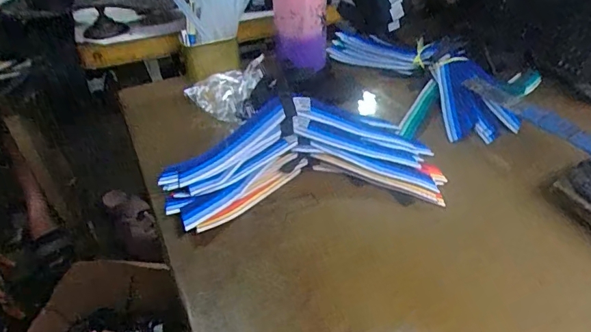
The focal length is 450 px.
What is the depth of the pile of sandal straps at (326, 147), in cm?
60.5
